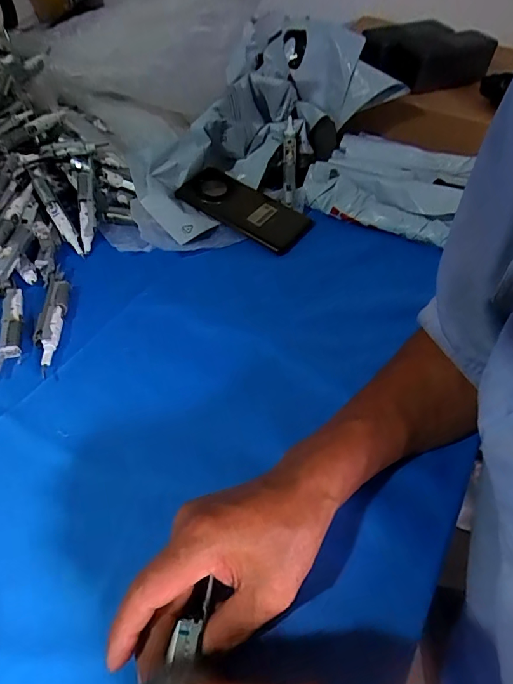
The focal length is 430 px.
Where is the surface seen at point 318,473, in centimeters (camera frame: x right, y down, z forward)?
(4.1, 8.7, 28.2)

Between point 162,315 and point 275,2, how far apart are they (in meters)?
0.607

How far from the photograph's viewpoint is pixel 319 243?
51.1cm

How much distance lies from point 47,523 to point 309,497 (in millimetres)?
204

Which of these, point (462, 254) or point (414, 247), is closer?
point (462, 254)

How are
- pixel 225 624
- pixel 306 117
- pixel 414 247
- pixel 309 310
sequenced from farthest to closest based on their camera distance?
pixel 306 117
pixel 414 247
pixel 309 310
pixel 225 624

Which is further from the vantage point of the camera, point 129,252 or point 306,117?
point 306,117

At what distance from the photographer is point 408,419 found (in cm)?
31.5

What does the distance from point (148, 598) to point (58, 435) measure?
18.1 cm

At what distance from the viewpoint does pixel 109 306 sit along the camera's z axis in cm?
45.8

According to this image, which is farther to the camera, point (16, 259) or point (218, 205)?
point (218, 205)

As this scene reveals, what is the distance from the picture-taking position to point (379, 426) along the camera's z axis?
30.7 centimetres

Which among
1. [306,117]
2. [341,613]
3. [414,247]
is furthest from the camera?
[306,117]

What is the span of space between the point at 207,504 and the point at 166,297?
0.261m

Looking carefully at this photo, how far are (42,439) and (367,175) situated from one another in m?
0.461

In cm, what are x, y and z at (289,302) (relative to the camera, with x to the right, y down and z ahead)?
(3.5, -4.3, 46.2)

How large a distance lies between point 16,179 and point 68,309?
0.201 metres

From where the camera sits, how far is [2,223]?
1.544 feet

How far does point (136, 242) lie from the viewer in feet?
1.645

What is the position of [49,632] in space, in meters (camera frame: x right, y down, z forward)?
(-0.135, 0.190, 0.280)

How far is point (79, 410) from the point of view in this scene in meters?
0.380

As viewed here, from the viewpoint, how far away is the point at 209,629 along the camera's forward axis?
257 mm

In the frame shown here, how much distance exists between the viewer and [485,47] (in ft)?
1.915
